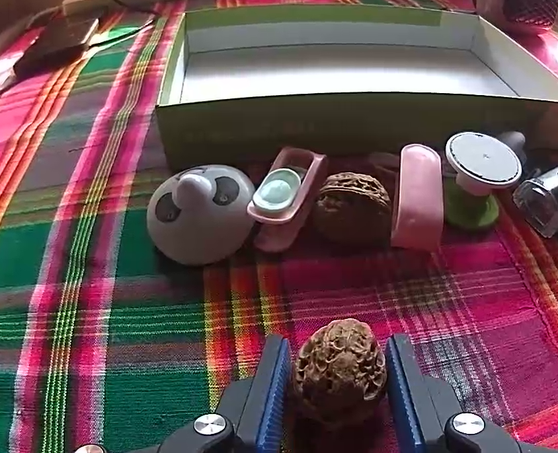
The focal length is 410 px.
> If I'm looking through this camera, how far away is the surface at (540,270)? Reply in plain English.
I'd estimate 14.7 centimeters.
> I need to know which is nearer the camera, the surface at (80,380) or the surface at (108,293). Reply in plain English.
The surface at (80,380) is closer to the camera.
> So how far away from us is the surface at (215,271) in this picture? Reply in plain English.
15.3 centimeters.
